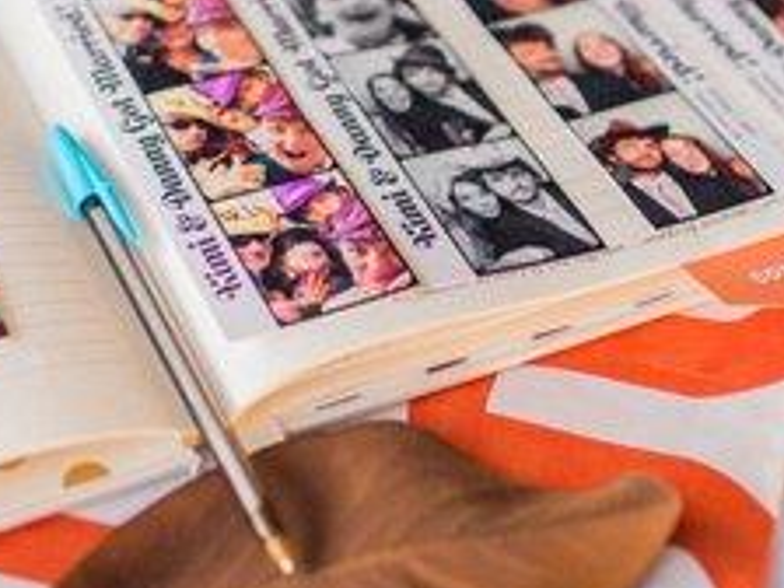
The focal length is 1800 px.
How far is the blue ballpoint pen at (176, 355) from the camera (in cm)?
46.4
